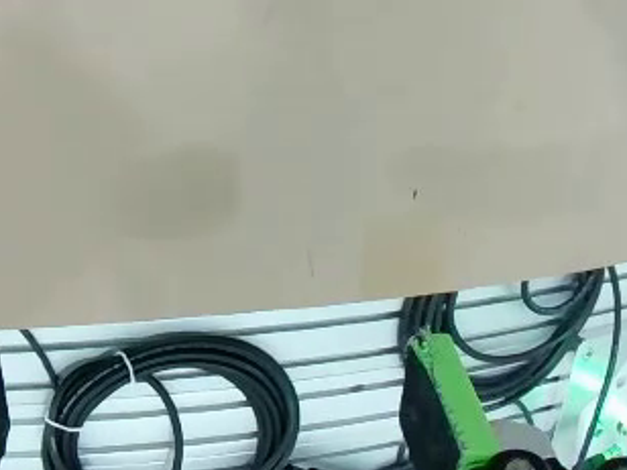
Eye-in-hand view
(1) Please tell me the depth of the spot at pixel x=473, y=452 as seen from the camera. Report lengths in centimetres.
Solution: 11.1
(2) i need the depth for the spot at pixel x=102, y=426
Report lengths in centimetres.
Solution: 48.9
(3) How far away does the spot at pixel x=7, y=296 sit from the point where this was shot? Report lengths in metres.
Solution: 0.288
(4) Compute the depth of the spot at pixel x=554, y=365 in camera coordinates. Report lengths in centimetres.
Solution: 59.2
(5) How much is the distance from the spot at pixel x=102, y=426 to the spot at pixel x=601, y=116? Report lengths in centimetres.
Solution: 37.4
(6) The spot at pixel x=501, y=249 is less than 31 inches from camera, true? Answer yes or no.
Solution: Yes
